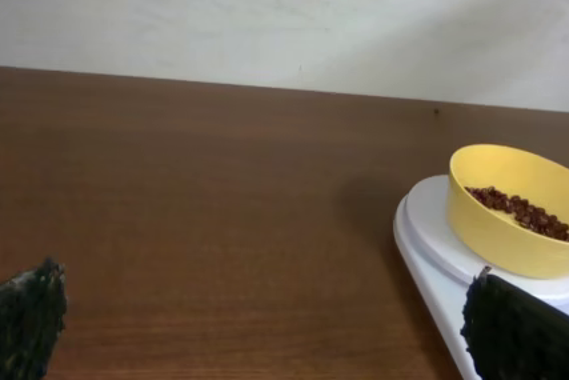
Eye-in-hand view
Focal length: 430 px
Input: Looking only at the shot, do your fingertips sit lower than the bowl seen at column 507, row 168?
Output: Yes.
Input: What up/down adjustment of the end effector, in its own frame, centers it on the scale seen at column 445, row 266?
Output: You'd move 15 cm down.
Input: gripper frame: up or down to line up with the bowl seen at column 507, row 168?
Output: Move down.
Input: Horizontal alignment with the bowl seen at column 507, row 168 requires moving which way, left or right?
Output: Going by the photo, right.
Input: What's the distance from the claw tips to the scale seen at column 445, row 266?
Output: About 26 cm from the scale.
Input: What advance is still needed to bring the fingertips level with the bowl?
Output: Approx. 25 cm.
